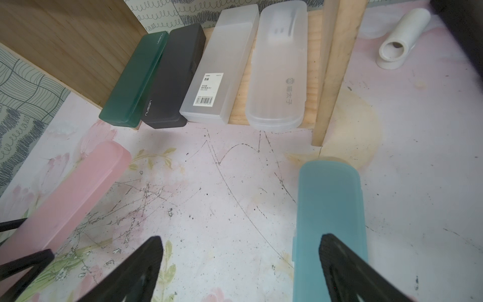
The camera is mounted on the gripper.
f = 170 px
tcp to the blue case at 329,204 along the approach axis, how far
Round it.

About 10 cm

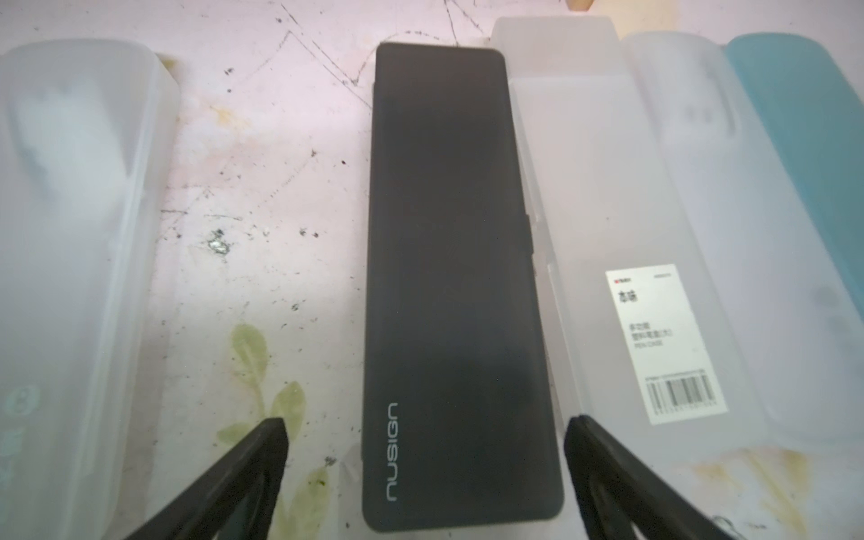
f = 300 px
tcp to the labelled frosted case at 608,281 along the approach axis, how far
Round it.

About 5 cm

